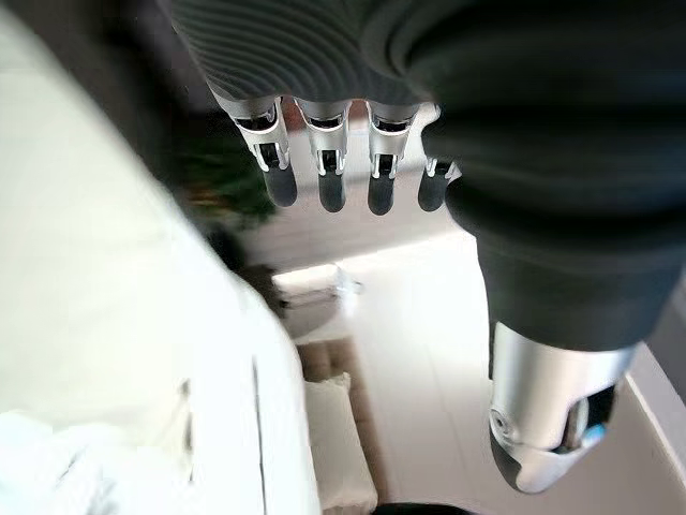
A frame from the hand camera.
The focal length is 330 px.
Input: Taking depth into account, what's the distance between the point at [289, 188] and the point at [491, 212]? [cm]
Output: About 13.2 centimetres
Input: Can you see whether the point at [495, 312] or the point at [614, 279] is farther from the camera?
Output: The point at [495, 312]
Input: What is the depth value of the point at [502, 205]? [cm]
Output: About 6.4 centimetres
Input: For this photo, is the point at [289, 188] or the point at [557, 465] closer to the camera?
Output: The point at [557, 465]
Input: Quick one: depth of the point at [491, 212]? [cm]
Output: About 6.5 centimetres
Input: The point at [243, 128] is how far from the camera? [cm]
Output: About 13.4 centimetres
